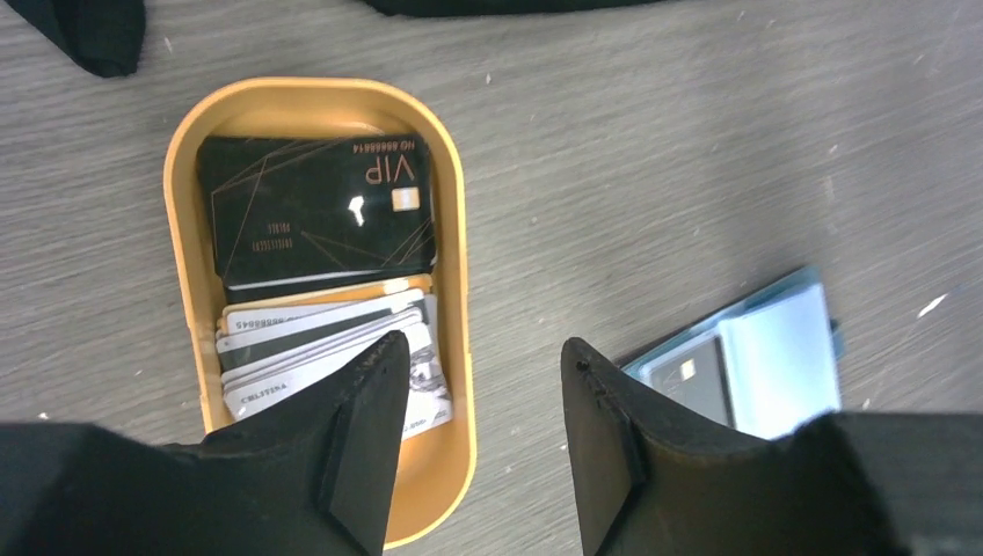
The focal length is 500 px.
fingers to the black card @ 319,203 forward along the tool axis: 69 mm
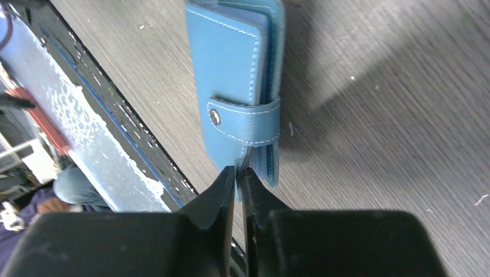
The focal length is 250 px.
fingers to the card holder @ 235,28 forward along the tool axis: 26 mm
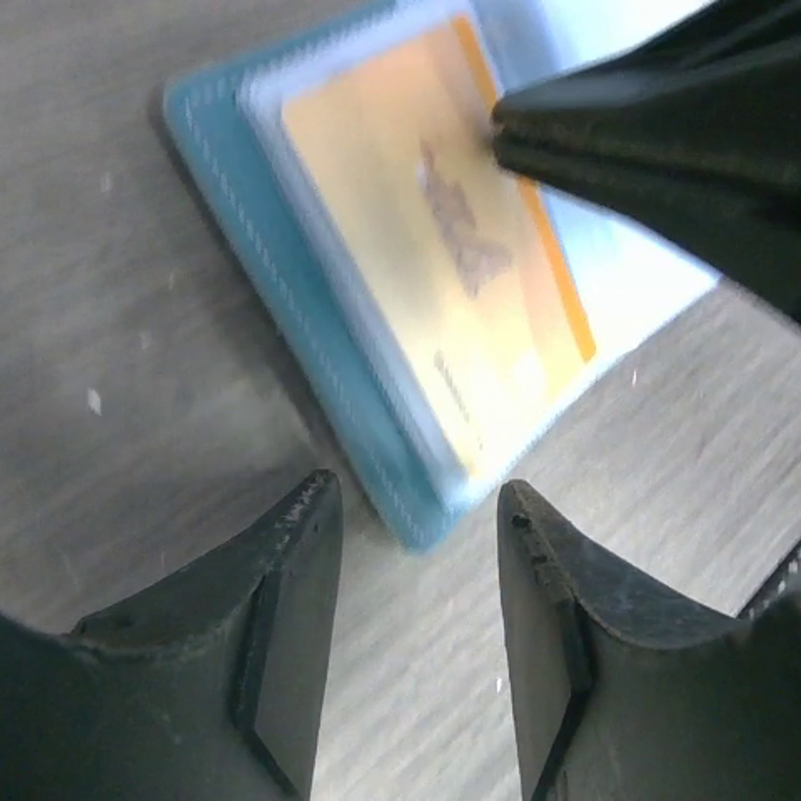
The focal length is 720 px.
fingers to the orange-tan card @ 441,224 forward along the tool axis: 40 mm
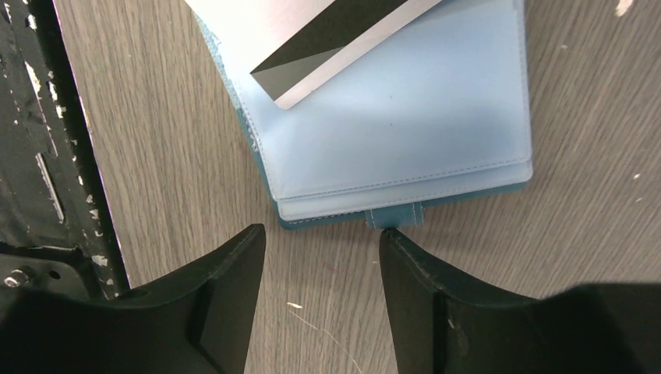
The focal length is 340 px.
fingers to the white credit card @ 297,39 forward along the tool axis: 22 mm
